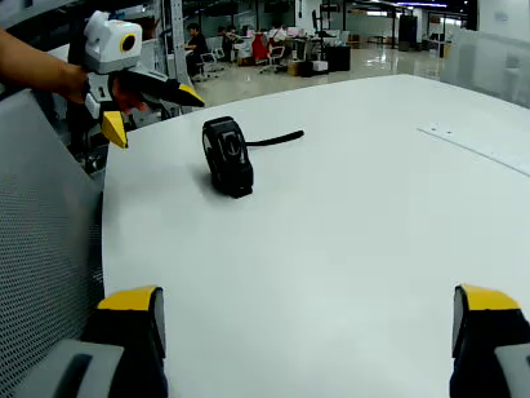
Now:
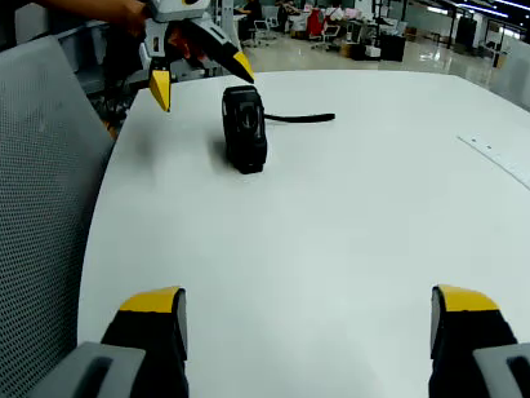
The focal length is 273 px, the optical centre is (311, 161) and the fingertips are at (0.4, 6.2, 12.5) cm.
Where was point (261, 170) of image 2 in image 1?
[251, 192]
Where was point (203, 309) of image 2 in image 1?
[215, 332]
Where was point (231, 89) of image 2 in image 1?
[210, 122]
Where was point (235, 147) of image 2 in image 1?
[224, 175]
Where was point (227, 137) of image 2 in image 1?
[213, 167]
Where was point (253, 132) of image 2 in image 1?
[238, 158]
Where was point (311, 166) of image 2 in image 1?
[294, 180]
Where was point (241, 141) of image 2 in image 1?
[229, 168]
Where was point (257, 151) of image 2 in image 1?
[243, 175]
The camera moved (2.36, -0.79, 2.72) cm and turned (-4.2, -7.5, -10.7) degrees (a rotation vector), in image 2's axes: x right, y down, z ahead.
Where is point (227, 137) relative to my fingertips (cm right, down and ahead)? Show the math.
Same point in image 1: (213, 167)
Lens distortion: too large to triangulate
Estimated depth ≈ 33.5 cm
Right of the camera ≈ -10.7 cm
Down from the camera ≈ -3.0 cm
From the fingertips = (right, down, depth) - fingertips = (-10.7, -3.0, 33.5) - (0.4, 6.2, 12.5) = (-11.1, -9.2, 21.0) cm
Between the fingers? no
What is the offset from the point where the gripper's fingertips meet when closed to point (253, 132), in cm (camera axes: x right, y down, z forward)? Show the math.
Same point in image 1: (238, 158)
Lens distortion: small
Corrected for the turn = (238, 158) rotated by (4.2, 7.5, 10.7) degrees = (278, 128)
Parallax in x = 278 - 253 = 25 px
Pixels from centre = 278 - 311 = -33 px
Depth = (focal length × move right - pixels from centre × move ahead) / parallax = (273 × 2.36 - (-33) × 2.72) / 25 = (644.28 - (-89.76)) / 25 = 734.04 / 25 = 29.4 cm
Right of the camera ≈ -6.4 cm
Down from the camera ≈ -3.2 cm
From the fingertips = (right, down, depth) - fingertips = (-6.4, -3.2, 29.4) - (0.4, 6.2, 12.5) = (-6.8, -9.4, 16.9) cm
Between the fingers? no
